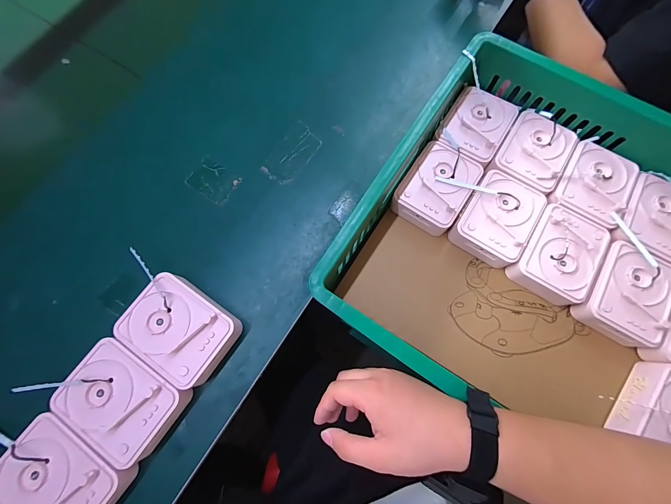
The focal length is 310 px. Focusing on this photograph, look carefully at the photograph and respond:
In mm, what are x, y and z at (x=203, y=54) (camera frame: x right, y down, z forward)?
(-218, -325, 505)

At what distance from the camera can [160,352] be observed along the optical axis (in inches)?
14.48

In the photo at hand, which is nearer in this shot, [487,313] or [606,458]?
[606,458]

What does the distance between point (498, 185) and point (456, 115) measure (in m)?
0.14

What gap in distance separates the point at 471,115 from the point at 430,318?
0.33 meters

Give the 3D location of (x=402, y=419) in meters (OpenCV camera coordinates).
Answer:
(0.061, 0.155, 0.283)

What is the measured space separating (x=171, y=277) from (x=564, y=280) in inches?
20.74

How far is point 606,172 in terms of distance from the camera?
46.6cm

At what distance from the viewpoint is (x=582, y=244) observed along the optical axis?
1.413 ft

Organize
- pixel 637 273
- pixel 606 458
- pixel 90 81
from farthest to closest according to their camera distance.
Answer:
pixel 90 81, pixel 637 273, pixel 606 458

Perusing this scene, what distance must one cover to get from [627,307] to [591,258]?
0.08 metres

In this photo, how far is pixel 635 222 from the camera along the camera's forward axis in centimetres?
44.4

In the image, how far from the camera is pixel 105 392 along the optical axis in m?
0.35

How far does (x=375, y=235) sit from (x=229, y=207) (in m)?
0.23

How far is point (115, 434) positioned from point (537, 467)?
1.387 ft

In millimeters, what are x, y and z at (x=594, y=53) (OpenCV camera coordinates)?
(392, -300, 464)

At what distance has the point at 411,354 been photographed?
33.8 centimetres

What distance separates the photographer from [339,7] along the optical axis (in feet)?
1.83

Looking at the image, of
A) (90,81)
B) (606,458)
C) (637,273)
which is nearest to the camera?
(606,458)

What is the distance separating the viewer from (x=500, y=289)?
462 millimetres

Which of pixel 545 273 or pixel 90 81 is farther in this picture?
pixel 90 81

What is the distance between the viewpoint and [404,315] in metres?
0.45
